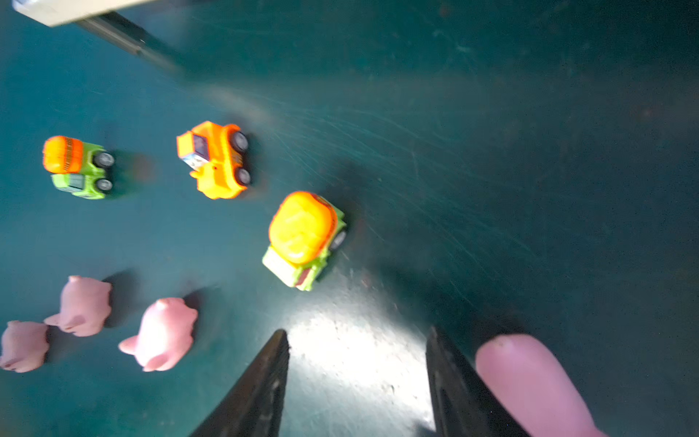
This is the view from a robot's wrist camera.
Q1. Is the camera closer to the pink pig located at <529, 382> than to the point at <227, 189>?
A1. Yes

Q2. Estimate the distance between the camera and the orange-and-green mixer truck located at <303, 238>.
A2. 11.2 centimetres from the camera.

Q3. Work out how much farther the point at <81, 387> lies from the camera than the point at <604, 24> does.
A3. The gap is 12.8 centimetres.

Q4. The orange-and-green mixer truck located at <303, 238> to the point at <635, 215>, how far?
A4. About 13.3 centimetres.

